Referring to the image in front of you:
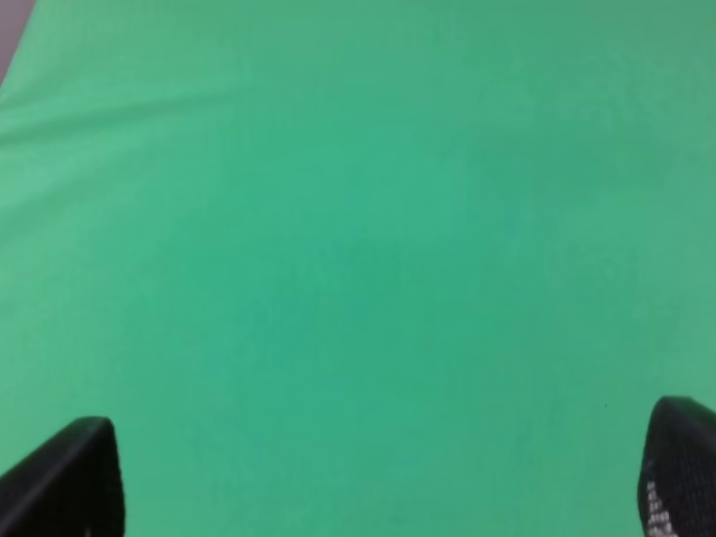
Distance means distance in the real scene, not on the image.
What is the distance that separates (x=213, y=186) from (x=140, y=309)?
85 millimetres

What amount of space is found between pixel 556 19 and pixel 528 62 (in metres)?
0.042

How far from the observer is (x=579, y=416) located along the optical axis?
0.359 meters

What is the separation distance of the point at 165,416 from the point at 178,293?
68mm

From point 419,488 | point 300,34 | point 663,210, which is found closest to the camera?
point 419,488

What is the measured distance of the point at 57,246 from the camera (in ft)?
1.398

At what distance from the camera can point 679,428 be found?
0.103 m

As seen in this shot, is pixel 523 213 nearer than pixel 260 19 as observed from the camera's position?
Yes

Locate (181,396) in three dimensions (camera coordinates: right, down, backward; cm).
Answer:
(-8.6, 6.2, -37.5)

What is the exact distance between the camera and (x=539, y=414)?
0.360 metres

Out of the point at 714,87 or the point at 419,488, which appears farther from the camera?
the point at 714,87

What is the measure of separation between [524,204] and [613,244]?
51 millimetres

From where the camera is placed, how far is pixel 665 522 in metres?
0.104

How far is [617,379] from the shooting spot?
0.367m

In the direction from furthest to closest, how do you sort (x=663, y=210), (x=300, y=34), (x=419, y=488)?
1. (x=300, y=34)
2. (x=663, y=210)
3. (x=419, y=488)

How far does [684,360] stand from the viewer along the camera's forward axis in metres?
0.370

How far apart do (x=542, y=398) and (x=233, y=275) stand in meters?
0.169

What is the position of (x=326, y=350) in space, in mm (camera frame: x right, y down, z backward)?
(-16, 41, -383)

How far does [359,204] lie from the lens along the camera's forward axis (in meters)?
0.430

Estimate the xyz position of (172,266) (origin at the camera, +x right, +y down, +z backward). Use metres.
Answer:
(-0.100, -0.001, -0.415)

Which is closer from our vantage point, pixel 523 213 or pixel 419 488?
pixel 419 488

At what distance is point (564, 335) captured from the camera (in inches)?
14.98

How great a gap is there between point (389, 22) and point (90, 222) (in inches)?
8.96
